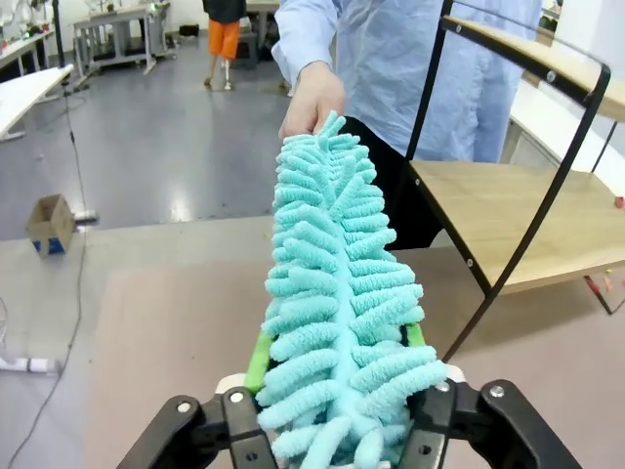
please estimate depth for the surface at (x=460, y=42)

About 486 mm.

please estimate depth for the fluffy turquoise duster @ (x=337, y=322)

About 115 mm.

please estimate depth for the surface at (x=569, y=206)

About 390 mm.

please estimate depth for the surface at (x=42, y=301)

About 1342 mm.

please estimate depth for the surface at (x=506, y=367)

About 392 mm.

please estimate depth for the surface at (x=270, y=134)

About 2605 mm.

